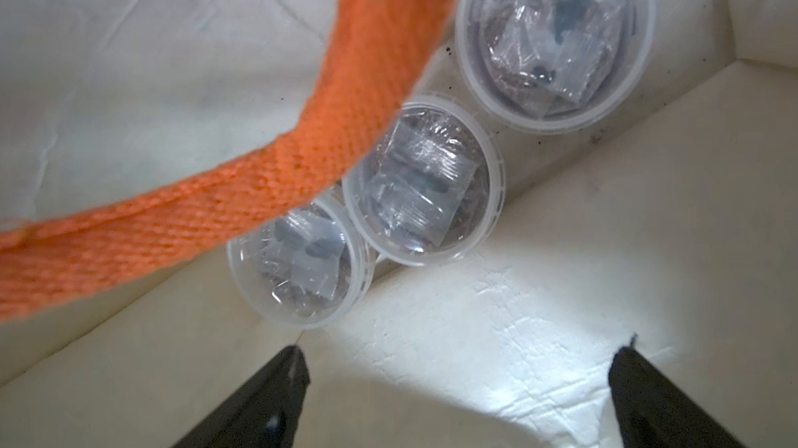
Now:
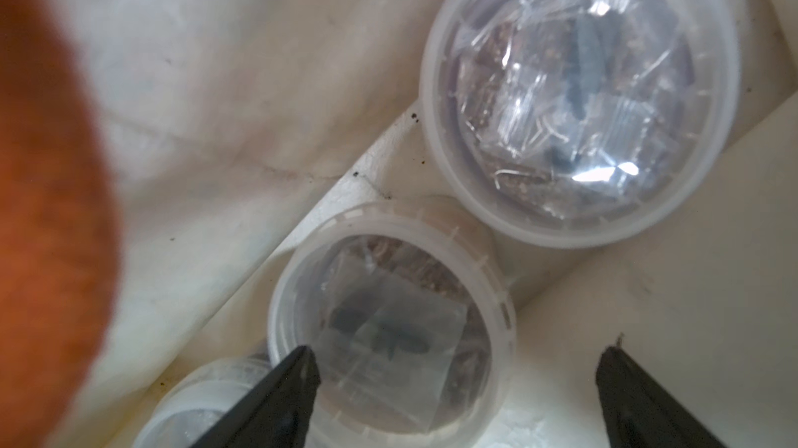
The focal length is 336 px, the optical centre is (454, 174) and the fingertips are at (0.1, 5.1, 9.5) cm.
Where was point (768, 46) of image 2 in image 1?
[723, 27]
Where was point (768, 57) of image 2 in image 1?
[722, 36]
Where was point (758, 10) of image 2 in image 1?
out of view
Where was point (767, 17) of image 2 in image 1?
[724, 4]
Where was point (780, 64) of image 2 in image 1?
[728, 42]
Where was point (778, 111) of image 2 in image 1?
[717, 75]
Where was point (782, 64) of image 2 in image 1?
[729, 41]
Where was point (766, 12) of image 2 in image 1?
[724, 0]
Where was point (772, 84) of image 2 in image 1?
[719, 56]
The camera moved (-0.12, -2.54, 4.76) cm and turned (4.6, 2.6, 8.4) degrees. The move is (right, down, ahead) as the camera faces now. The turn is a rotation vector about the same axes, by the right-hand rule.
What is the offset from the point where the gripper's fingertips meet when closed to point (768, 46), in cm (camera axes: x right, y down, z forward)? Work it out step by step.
In image 1: (723, 27)
Lens distortion: small
Without the rotation = (723, 27) rotated by (-4.6, -2.6, -8.4) degrees = (670, 28)
Disparity in x = 670 − 768 = -98 px
Pixels from centre = 670 − 454 = 216 px
Depth = (focal length × move right − pixels from centre × move ahead) ÷ disparity = (336 × (-0.12) − 216 × 4.76) ÷ (-98) = (-40.32 − 1028.16) ÷ (-98) = -1068.48 ÷ (-98) = 10.9 cm
Right of the camera ≈ 10.2 cm
Down from the camera ≈ -3.9 cm
Offset = (right, down, depth) − fingertips = (10.2, -3.9, 10.9) − (0.1, 5.1, 9.5) = (10.1, -9.0, 1.4) cm
Between the fingers? no
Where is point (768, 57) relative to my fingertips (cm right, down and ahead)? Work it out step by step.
In image 1: (722, 36)
Lens distortion: small
Without the rotation = (722, 36) rotated by (-4.6, -2.6, -8.4) degrees = (671, 37)
Disparity in x = 671 − 768 = -97 px
Pixels from centre = 671 − 454 = 217 px
Depth = (focal length × move right − pixels from centre × move ahead) ÷ disparity = (336 × (-0.12) − 217 × 4.76) ÷ (-97) = (-40.32 − 1032.92) ÷ (-97) = -1073.24 ÷ (-97) = 11.1 cm
Right of the camera ≈ 10.4 cm
Down from the camera ≈ -3.6 cm
Offset = (right, down, depth) − fingertips = (10.4, -3.6, 11.1) − (0.1, 5.1, 9.5) = (10.3, -8.7, 1.6) cm
Between the fingers? no
